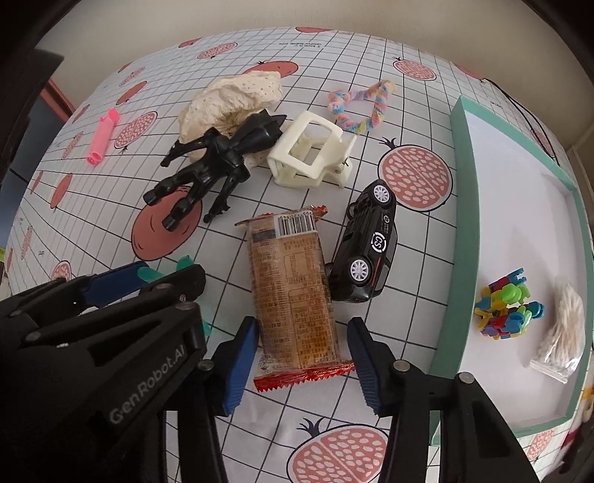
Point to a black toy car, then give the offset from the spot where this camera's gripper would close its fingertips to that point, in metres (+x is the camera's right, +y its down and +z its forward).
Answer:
[368,249], offset (0.031, -0.043, -0.024)

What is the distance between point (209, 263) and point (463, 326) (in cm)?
15.8

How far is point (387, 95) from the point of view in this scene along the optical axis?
0.14 meters

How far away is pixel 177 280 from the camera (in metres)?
0.10

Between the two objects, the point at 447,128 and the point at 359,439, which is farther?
the point at 447,128

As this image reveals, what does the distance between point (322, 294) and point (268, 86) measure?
0.526ft

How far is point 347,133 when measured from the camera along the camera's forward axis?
0.16 m

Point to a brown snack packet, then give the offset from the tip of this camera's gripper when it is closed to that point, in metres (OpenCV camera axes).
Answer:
(293, 293), offset (-0.005, -0.022, -0.021)

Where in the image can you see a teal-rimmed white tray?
[460, 207]

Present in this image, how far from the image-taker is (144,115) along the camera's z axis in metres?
0.20

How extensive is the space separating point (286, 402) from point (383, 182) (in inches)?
5.42

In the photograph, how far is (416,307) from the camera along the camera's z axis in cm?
12.7

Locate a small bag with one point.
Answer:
(564, 326)

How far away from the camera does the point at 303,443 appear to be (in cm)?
10.8

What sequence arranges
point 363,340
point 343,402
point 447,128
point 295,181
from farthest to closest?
point 447,128 > point 295,181 > point 343,402 > point 363,340

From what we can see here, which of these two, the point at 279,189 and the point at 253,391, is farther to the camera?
the point at 279,189

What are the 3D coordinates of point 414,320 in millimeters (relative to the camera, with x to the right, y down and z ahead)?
(70, 36, 125)

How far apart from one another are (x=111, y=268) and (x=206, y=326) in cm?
11.1

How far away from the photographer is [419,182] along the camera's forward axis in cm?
14.9

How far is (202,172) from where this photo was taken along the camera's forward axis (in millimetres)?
127

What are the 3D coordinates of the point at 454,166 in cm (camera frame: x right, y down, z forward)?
(13.3, -8.3, 15.3)
